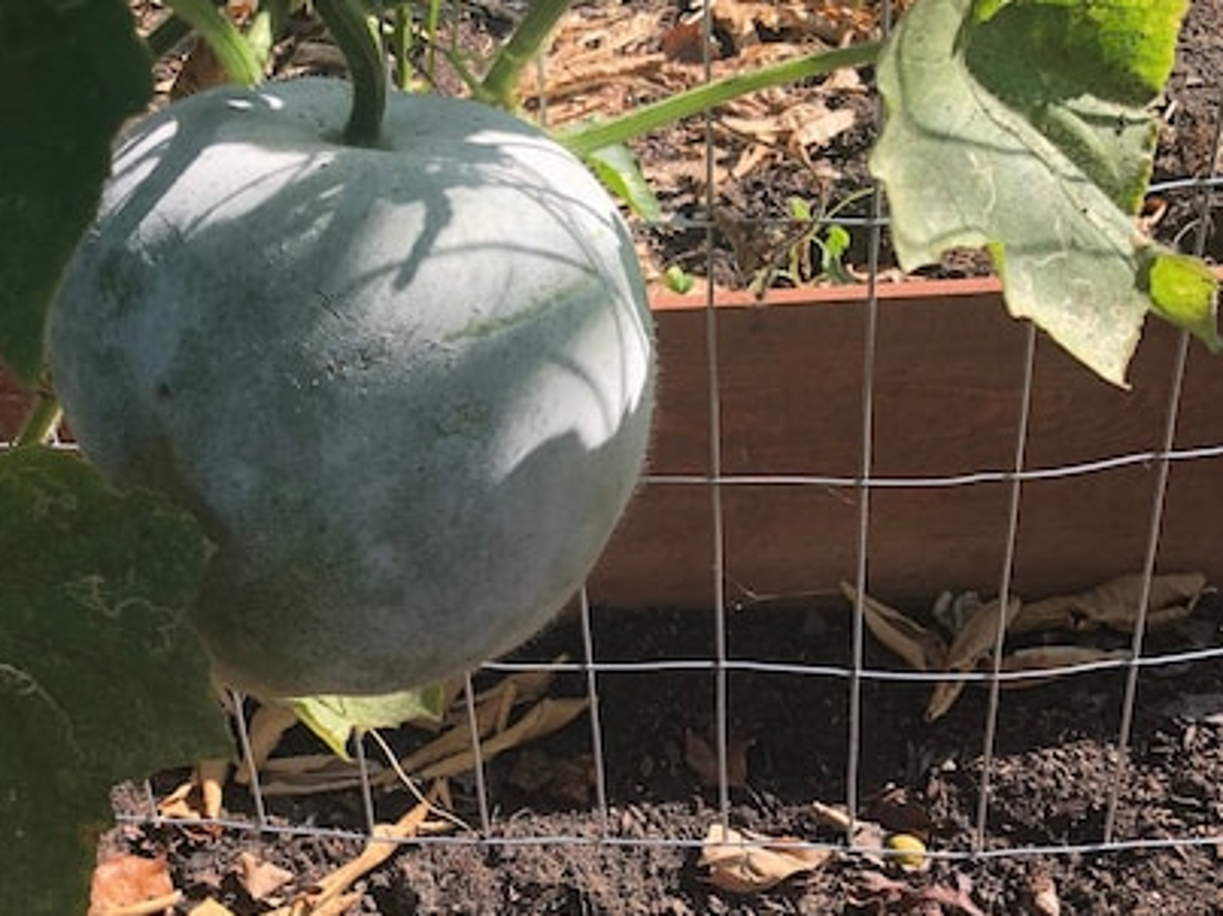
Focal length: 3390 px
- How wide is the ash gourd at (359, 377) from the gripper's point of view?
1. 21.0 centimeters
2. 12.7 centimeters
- 1.
